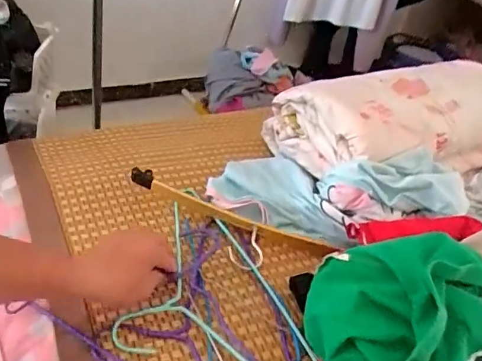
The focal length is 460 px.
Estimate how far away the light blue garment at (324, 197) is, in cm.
72.5
